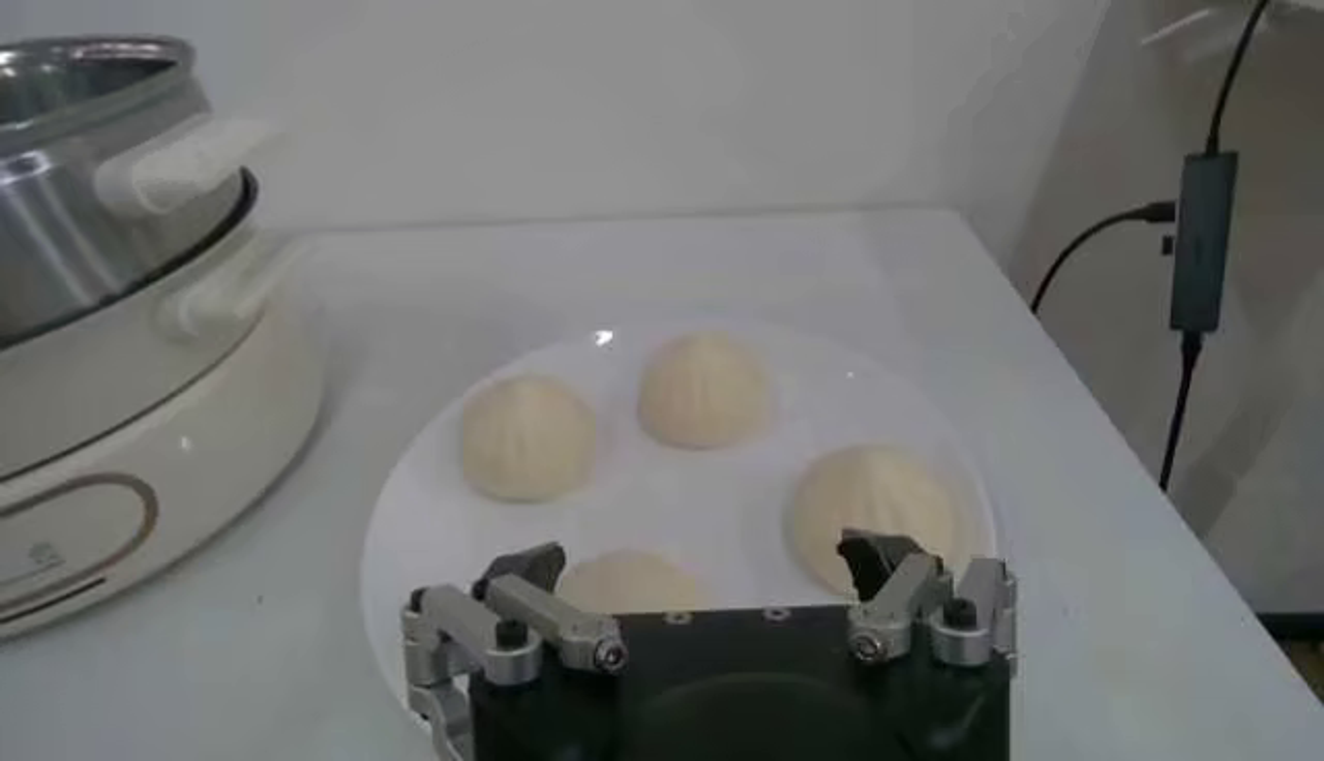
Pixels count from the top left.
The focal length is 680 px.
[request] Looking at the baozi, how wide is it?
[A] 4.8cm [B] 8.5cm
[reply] [B] 8.5cm
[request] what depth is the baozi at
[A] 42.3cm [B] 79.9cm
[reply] [A] 42.3cm
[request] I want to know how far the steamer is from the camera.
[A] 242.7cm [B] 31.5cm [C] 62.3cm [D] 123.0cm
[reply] [B] 31.5cm
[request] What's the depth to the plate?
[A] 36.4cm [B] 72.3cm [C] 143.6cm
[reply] [A] 36.4cm
